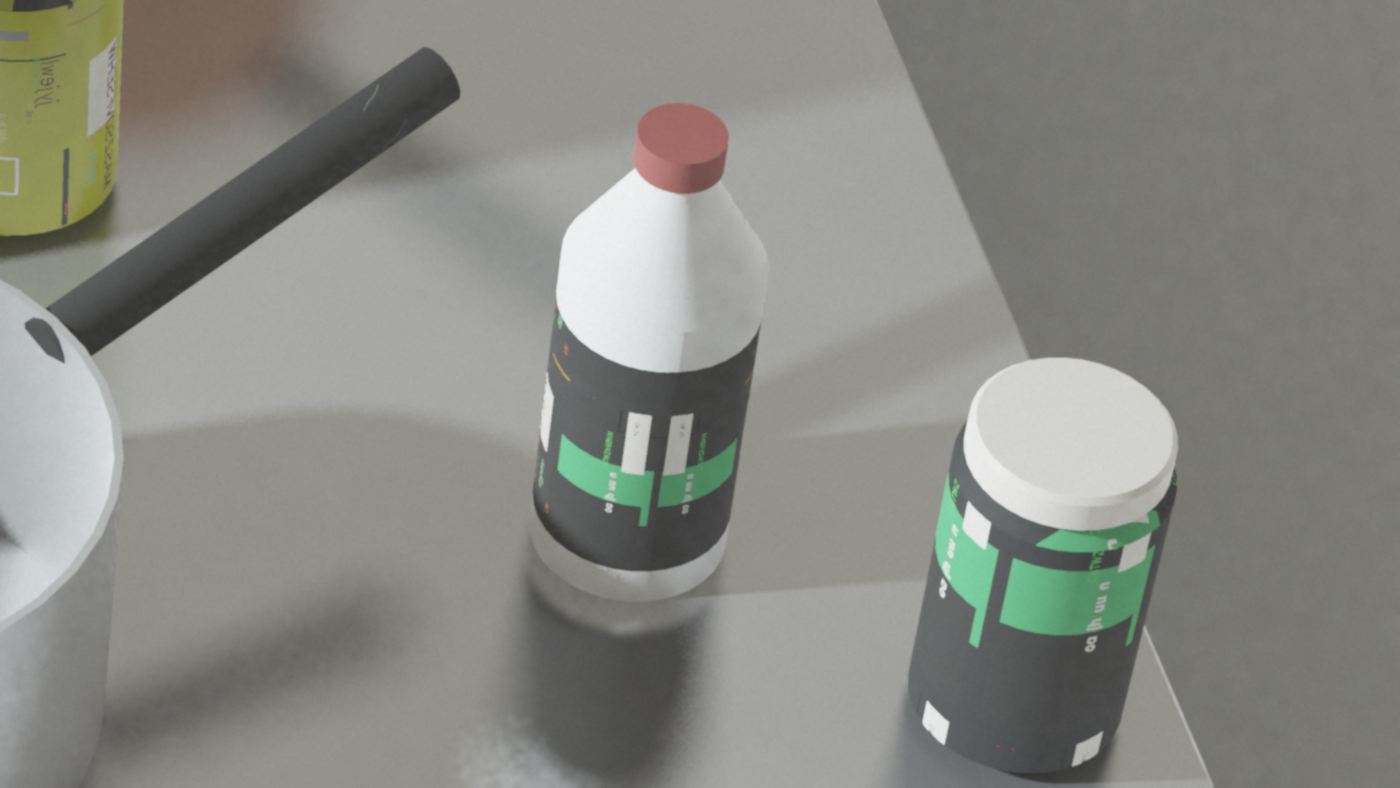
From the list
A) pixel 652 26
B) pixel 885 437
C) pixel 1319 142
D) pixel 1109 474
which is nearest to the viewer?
pixel 1109 474

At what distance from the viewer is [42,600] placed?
1553 millimetres

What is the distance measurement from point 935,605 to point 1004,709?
4.1cm

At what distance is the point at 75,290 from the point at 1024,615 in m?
0.328

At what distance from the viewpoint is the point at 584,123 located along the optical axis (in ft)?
6.289

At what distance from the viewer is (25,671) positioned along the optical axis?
1.567 meters

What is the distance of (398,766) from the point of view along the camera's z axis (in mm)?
1673

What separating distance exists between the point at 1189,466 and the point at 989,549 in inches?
31.92

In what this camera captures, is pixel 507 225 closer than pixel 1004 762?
No

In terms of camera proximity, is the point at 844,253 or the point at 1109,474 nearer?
the point at 1109,474

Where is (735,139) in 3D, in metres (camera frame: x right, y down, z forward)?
(0.014, -0.097, 1.920)

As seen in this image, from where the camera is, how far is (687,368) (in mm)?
1664

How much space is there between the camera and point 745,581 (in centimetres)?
175.2

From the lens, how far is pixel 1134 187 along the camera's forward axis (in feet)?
8.089

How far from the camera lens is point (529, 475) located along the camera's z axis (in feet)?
5.834

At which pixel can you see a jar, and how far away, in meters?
(1043, 565), 1.625 meters

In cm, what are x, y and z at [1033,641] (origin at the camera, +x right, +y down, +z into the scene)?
(10.9, 8.1, 164.9)

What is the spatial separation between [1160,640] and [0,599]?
919 millimetres
